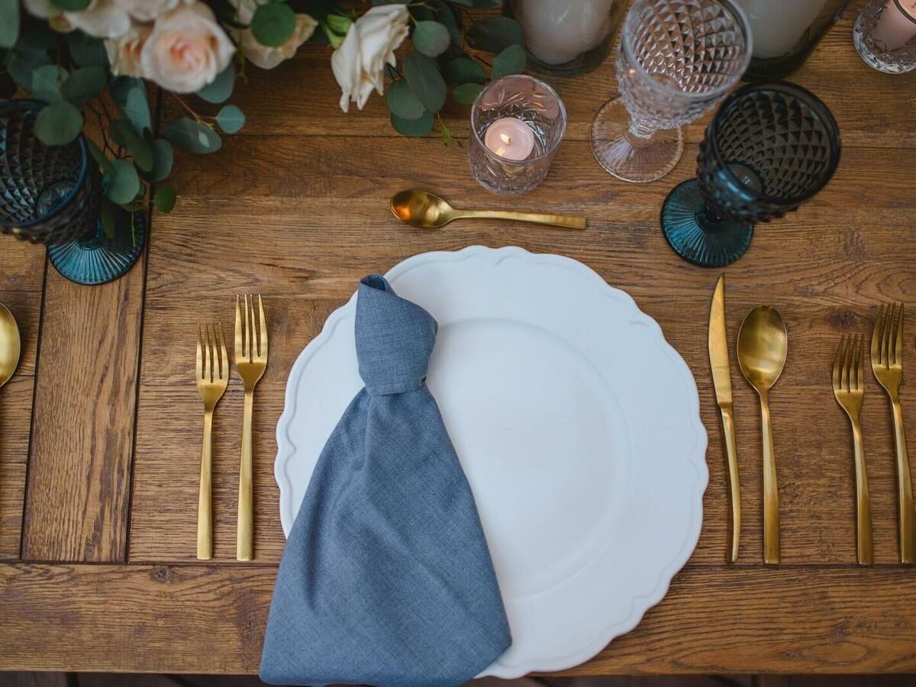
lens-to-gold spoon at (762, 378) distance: 773 mm
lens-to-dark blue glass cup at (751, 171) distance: 763 mm
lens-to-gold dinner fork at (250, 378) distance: 767 mm
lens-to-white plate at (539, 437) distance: 759 mm
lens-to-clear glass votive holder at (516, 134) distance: 805 mm
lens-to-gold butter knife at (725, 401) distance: 768 mm
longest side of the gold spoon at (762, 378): 198 mm
